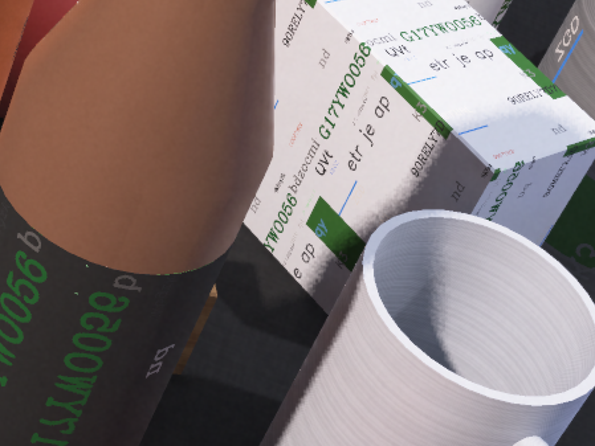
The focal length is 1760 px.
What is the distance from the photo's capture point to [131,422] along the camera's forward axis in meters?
0.436

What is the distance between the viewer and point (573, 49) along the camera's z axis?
0.604 m

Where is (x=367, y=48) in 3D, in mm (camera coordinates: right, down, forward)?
(22, -54, 546)

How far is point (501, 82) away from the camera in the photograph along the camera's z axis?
55.9 cm

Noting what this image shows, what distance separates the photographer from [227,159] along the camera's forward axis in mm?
382

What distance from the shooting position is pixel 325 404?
0.473 m

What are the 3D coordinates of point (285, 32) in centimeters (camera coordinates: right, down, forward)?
(-0.4, -6.2, 56.9)

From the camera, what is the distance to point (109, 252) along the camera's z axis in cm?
38.8

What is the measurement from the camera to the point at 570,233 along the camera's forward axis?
620 mm

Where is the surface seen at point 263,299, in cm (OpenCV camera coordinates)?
(-1.1, 2.5, 58.1)

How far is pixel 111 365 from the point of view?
0.413 metres

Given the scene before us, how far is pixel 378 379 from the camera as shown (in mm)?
454
